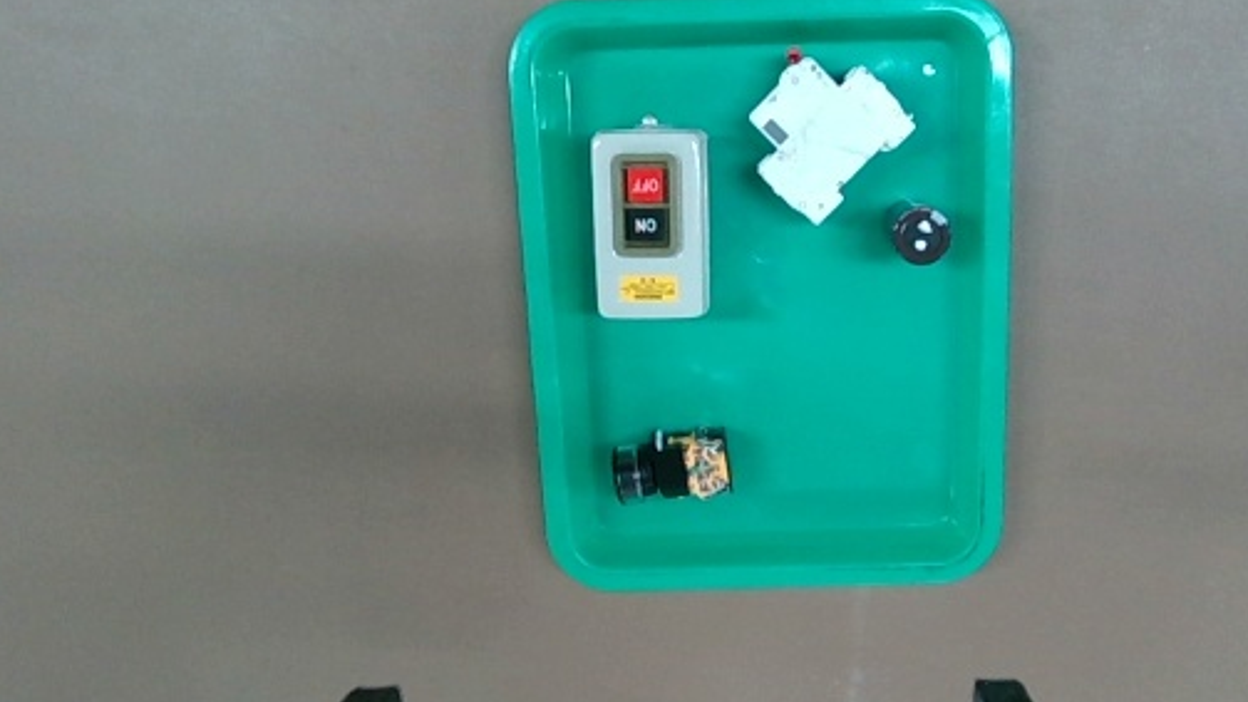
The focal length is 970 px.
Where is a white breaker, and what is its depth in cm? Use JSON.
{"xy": [827, 127], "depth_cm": 50.1}
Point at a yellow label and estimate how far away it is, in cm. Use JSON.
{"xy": [643, 288], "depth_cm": 50.4}
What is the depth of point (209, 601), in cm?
60.4
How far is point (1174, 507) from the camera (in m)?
0.581
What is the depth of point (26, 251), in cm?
55.6
